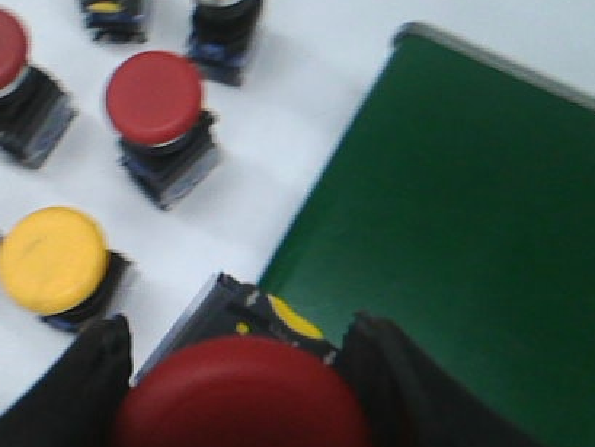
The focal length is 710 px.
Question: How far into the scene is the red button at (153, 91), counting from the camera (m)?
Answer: around 0.267 m

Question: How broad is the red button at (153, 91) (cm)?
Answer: around 3.6 cm

